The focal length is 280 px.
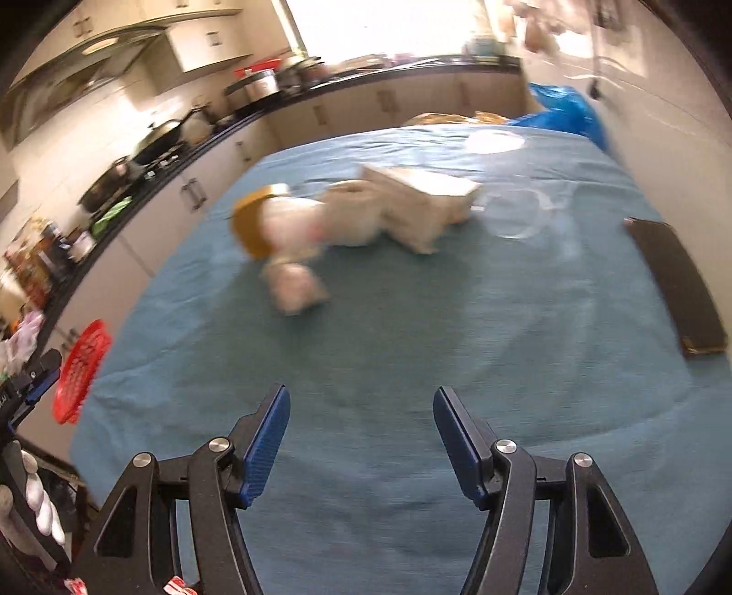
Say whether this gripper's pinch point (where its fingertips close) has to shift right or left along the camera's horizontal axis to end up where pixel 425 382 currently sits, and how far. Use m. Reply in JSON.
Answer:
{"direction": "right", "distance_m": 0.036}

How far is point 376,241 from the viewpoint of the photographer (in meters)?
0.243

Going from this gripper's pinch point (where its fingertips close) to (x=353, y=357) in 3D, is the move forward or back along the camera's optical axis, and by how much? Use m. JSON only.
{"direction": "forward", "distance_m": 0.049}

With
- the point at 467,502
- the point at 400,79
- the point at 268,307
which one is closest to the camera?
the point at 467,502

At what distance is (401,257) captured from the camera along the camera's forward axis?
0.733 feet

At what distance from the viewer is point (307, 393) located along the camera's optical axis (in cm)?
16.9

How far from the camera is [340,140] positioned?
1.561 ft

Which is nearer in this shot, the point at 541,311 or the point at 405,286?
the point at 541,311

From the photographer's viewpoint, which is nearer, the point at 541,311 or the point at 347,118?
the point at 541,311

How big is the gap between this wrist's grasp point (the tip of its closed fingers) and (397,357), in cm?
4.7

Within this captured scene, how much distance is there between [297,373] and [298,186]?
29.9 centimetres

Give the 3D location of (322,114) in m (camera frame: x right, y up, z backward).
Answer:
(-0.212, 1.106, -1.249)

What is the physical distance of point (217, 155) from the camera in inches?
41.00

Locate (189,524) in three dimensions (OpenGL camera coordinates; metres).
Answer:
(-0.115, -0.141, -0.122)

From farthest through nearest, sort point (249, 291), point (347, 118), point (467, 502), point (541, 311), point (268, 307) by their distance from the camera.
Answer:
point (347, 118), point (249, 291), point (268, 307), point (541, 311), point (467, 502)

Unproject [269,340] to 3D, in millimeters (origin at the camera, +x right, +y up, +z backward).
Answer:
(-69, -19, -205)

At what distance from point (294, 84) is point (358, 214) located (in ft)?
6.318

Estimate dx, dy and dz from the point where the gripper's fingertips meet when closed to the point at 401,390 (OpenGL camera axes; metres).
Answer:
(0.022, -0.007, -0.026)

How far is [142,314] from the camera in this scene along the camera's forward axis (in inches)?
11.25

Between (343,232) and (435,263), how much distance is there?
0.256 feet

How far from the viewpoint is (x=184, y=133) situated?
1.126m

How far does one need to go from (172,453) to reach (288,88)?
2.058 m

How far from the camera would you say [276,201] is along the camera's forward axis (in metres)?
0.220

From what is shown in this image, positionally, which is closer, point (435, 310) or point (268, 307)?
point (435, 310)

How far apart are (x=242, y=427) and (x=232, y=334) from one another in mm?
153

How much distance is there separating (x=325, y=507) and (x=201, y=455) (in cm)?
8.7

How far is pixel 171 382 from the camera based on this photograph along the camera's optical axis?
204 mm
